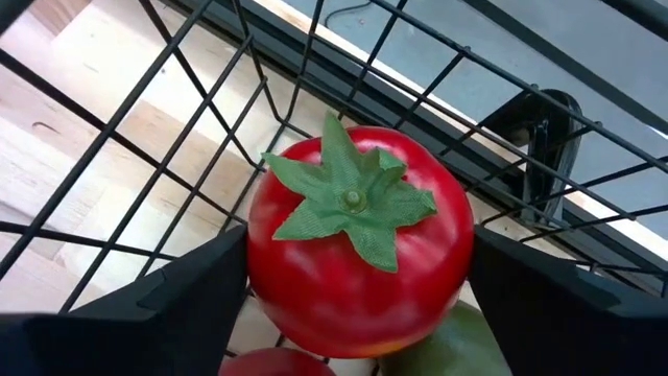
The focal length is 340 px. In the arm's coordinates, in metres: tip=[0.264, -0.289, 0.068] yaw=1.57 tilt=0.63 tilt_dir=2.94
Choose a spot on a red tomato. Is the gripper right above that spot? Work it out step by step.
Red tomato: pixel (359, 240)
Where the gripper would land: (363, 243)
Offset right in the image: about -0.009 m
Offset up in the image: about -0.002 m
Image right, in the arm's axes = (cos(yaw), sin(yaw)) = (cos(1.57), sin(1.57)) = (0.001, 1.000)
Image up, in the arm's axes = (-sin(yaw), cos(yaw)) = (-1.000, 0.001)
Move = offset right * image right + offset up * image up = -0.009 * (0.001, 1.000) + (-0.002) * (-1.000, 0.001) = (0.002, -0.009) m
Goal = tip + move = (0.264, -0.289) + (0.002, -0.009) = (0.266, -0.298) m
Length of the move = sqrt(0.002^2 + (-0.009)^2) = 0.009 m
Lined up (within 0.02 m)? 0.009 < 0.02, so yes
